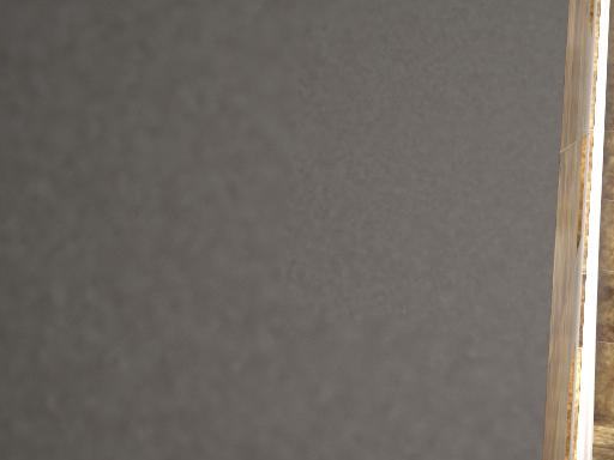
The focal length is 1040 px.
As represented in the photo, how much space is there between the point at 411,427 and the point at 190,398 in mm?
400

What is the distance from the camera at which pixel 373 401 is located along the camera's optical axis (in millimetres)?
1907

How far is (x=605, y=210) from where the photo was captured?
545 centimetres

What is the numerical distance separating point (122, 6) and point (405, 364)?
0.83m

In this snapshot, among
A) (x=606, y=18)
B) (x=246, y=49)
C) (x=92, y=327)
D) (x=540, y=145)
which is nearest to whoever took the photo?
(x=540, y=145)

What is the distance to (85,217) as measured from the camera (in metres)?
2.03

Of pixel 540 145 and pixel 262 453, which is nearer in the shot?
pixel 540 145

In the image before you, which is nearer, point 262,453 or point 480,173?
point 480,173

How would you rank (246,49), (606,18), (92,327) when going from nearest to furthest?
(246,49) → (92,327) → (606,18)

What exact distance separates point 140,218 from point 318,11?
0.50 m

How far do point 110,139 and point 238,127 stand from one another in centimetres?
25

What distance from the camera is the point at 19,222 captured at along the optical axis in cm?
207

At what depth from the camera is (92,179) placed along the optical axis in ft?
6.63

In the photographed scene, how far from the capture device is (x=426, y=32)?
1816 millimetres

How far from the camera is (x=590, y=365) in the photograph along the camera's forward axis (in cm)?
450

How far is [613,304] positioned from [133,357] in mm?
3949

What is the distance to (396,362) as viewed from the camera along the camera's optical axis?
1.89 m

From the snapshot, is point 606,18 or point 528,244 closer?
point 528,244

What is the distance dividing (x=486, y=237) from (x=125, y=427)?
2.40 feet

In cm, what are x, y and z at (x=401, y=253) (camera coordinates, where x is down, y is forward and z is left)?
(4, 187, -16)

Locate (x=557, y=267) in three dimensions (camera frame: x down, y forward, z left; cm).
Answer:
(7, 191, -45)

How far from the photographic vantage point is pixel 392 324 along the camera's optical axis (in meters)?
1.88

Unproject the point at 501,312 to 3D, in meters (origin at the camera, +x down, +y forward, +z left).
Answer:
(0.14, 1.83, -0.33)
